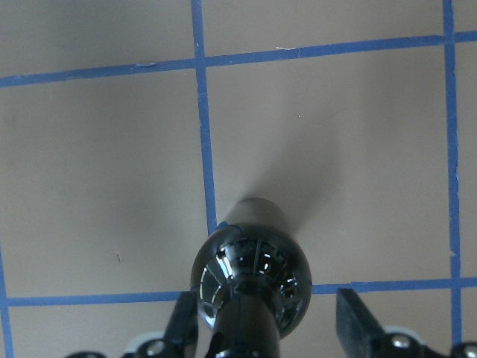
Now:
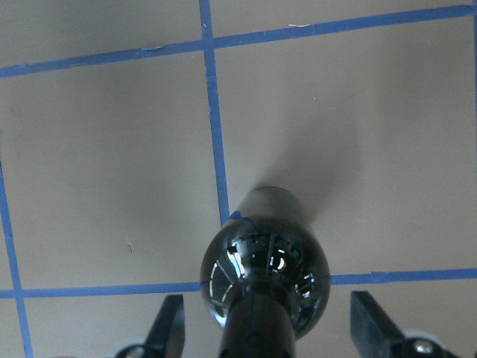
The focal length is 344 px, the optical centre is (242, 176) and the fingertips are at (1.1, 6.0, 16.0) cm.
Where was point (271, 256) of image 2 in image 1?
[258, 260]
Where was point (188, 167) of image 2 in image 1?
[177, 178]
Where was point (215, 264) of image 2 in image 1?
[205, 268]
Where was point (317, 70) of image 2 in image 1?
[302, 90]
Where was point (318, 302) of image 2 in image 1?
[300, 305]
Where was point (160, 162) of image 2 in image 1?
[151, 173]
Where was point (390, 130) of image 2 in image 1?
[369, 148]
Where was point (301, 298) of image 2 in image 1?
[285, 299]
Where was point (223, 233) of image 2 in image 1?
[212, 240]
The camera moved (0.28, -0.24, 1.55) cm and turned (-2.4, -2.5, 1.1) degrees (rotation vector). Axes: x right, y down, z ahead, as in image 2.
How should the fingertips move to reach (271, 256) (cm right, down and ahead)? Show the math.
Same point in image 1: (258, 260)
Lens distortion: small, but the point shifts too little to triangulate reliably
Depth by eye ~ 17.3 cm
Right of the camera = (x - centre x) * depth / focal length = (271 - 242) * 17.3 / 344 = 1.5 cm
Down from the camera = (y - centre y) * depth / focal length = (256 - 176) * 17.3 / 344 = 4.0 cm
Offset = (right, down, depth) - fingertips = (1.5, 4.0, 17.3) - (1.1, 6.0, 16.0) = (0.4, -2.0, 1.3) cm
Between the fingers? no
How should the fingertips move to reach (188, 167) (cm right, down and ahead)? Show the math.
Same point in image 1: (177, 178)
Lens distortion: small
With the camera's turn undone = (177, 178) rotated by (2.4, 2.5, -1.1) degrees = (192, 165)
Disparity in x = 192 - 188 = 4 px, too small to triangulate
Depth by eye ~ 34.3 cm
Right of the camera = (x - centre x) * depth / focal length = (188 - 242) * 34.3 / 344 = -5.4 cm
Down from the camera = (y - centre y) * depth / focal length = (167 - 176) * 34.3 / 344 = -0.9 cm
Offset = (right, down, depth) - fingertips = (-5.4, -0.9, 34.3) - (1.1, 6.0, 16.0) = (-6.5, -6.9, 18.3) cm
Between the fingers? no
